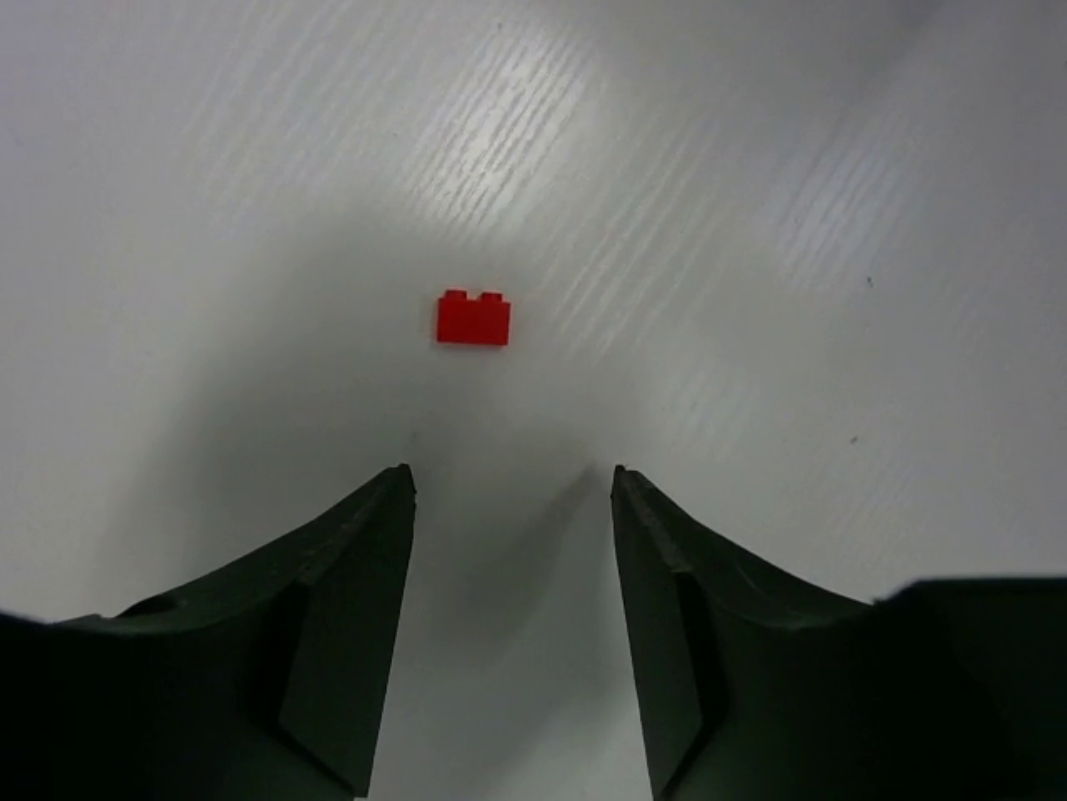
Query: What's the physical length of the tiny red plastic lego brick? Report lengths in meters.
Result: 0.015 m.
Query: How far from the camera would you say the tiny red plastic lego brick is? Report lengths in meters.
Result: 0.142 m.
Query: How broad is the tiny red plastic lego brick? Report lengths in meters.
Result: 0.010 m.
